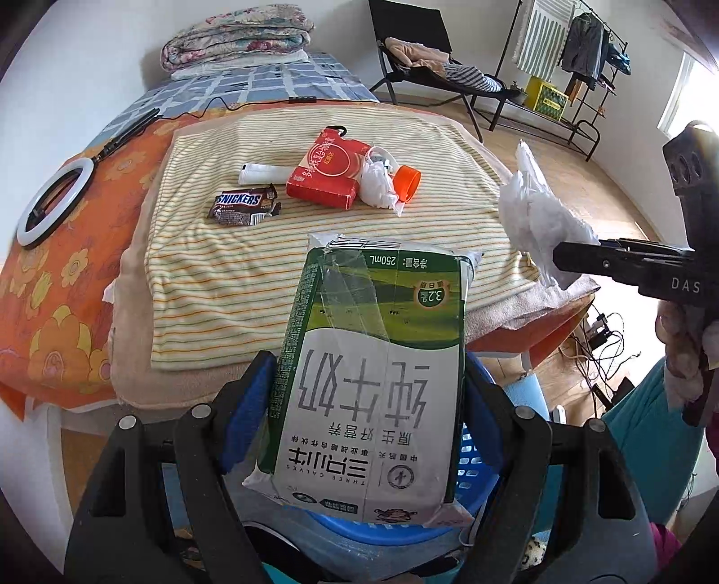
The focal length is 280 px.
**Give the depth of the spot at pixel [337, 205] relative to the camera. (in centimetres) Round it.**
~30 centimeters

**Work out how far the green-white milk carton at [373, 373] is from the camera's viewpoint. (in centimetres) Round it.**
~9 centimeters

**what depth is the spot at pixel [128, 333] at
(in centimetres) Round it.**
~19 centimeters

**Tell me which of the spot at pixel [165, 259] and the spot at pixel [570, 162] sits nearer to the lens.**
the spot at pixel [165, 259]

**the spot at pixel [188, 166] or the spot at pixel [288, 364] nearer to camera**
the spot at pixel [288, 364]

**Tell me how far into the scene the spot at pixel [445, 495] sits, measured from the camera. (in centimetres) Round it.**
~7 centimeters

